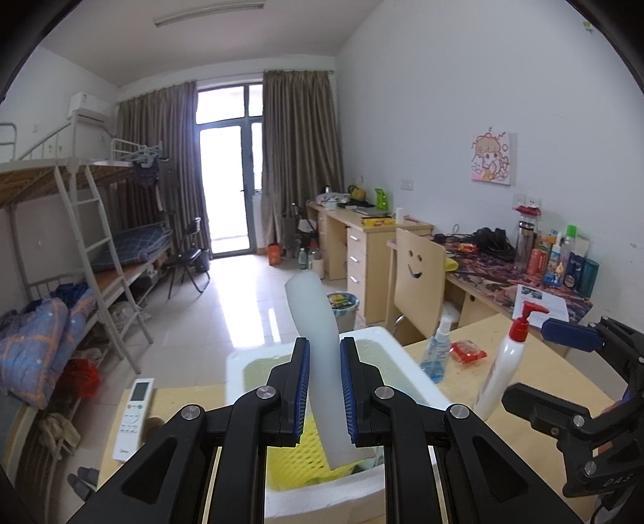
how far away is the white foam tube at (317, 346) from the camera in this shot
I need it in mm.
It's roughly 120 millimetres from the lens.

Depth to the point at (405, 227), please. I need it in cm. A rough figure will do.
Approximately 162 centimetres.

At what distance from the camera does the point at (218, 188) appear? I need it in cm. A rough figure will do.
314 centimetres.

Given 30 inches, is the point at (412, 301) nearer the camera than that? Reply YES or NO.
NO

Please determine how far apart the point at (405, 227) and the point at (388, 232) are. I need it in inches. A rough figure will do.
It comes to 6 inches.

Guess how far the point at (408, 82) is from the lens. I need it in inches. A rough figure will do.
58 inches.

